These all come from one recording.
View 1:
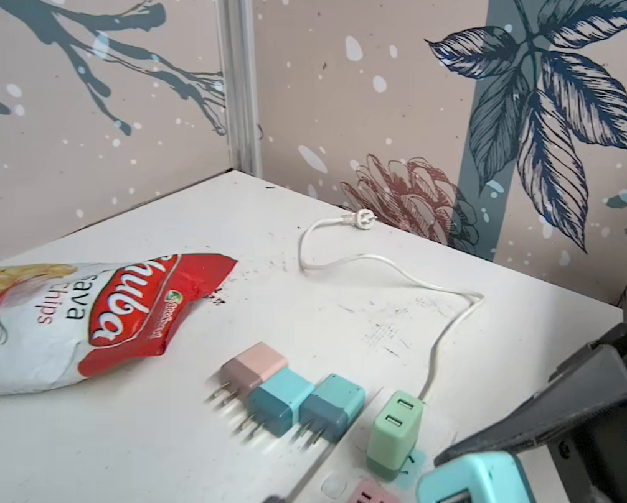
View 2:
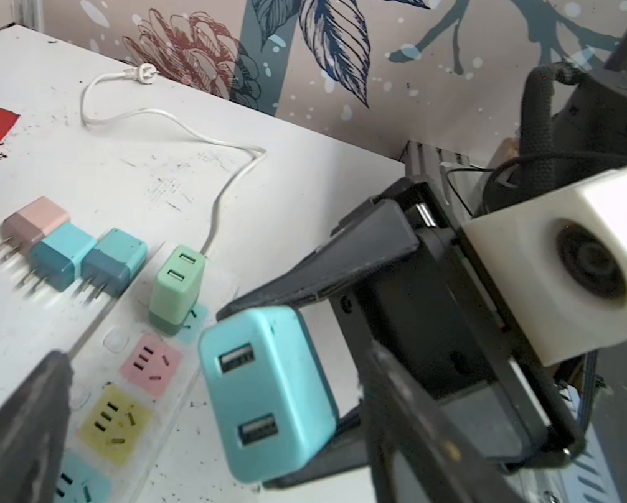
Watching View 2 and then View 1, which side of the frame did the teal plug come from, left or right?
left

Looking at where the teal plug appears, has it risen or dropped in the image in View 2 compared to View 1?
risen

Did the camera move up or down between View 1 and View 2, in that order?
down

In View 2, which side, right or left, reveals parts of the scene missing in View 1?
right

